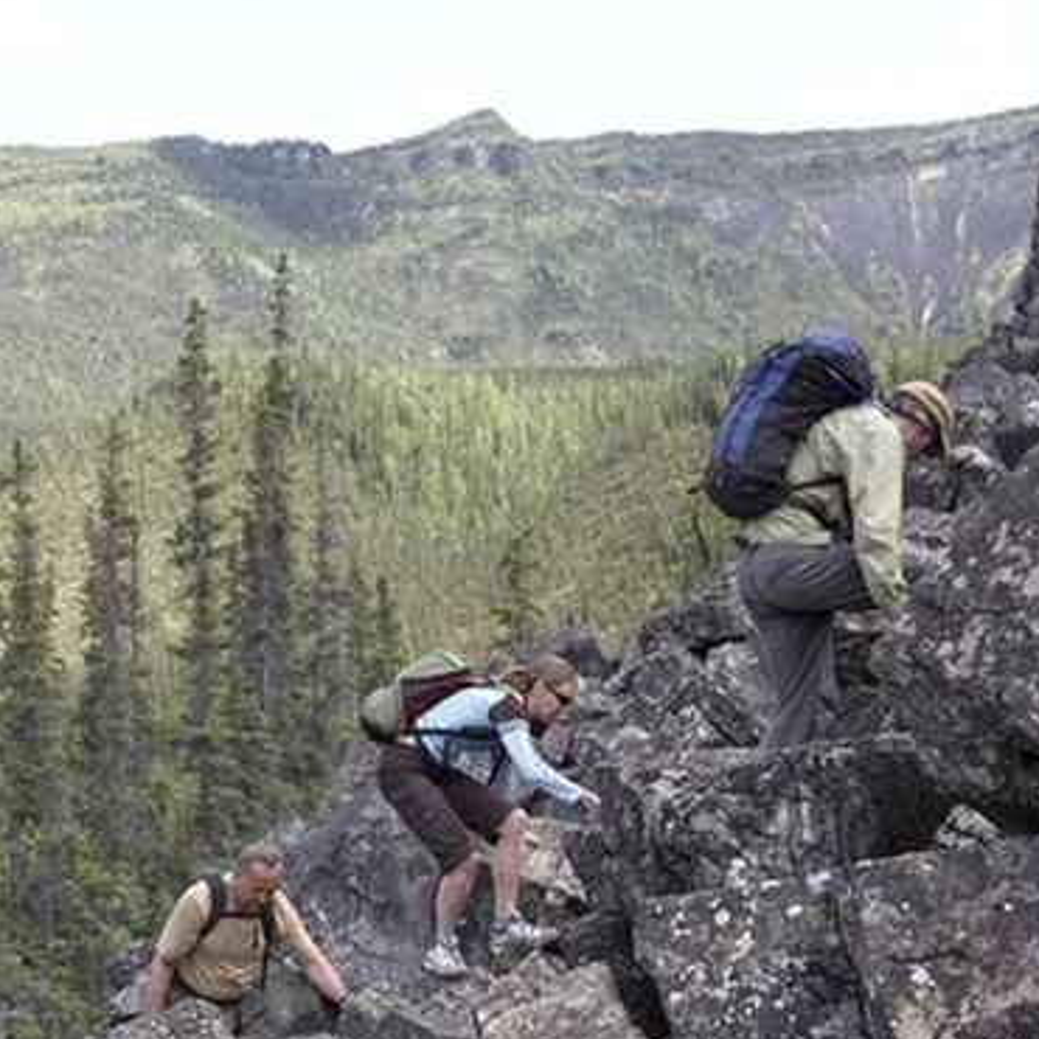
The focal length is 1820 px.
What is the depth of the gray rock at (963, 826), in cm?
1019.5
